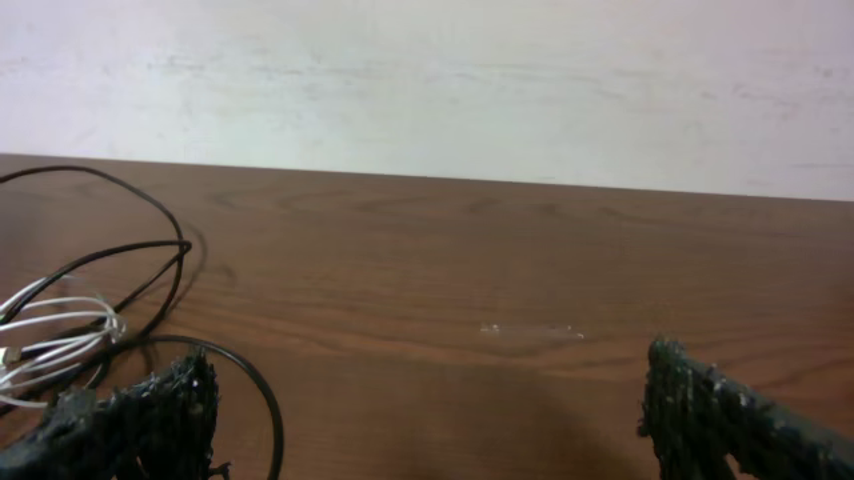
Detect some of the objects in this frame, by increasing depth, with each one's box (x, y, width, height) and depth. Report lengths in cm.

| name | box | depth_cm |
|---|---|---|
| black cable | [60, 335, 224, 145] | 31.2 |
| white cable | [0, 279, 127, 129] | 32.2 |

